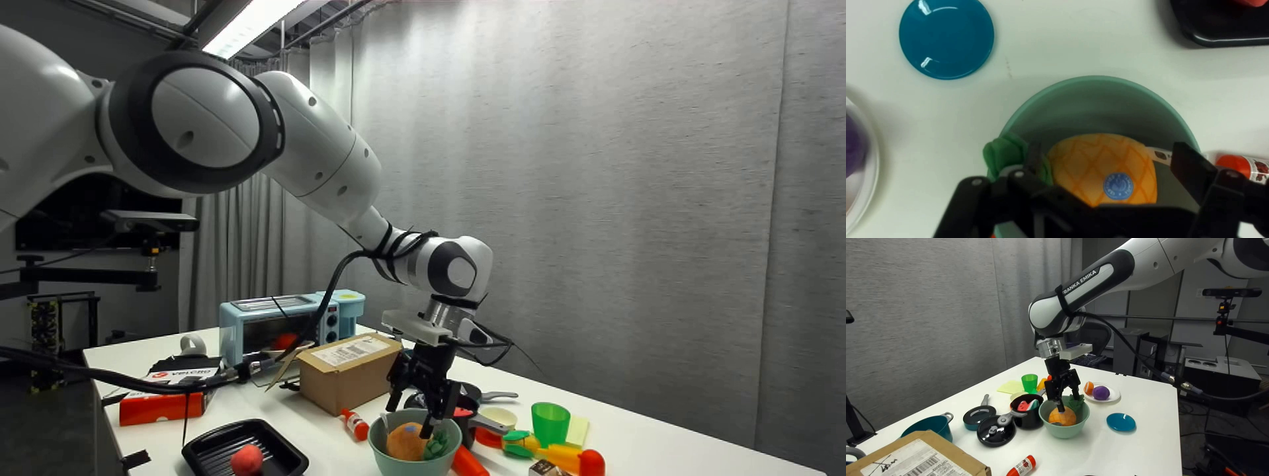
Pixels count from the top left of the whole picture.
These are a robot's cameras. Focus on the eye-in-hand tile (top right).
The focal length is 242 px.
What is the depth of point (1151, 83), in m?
0.283
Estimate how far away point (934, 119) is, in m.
0.261
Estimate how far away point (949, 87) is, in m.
0.265
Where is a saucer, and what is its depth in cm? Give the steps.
Position in the image: (946, 40)
Opposite edges: (899, 40), (993, 40)
Size in the image = 993 − 899 = 94 px
Real size ≈ 10.0 cm
Depth = focal length × real size / size in the image = 242 × 10.0 / 94 = 25.7 cm
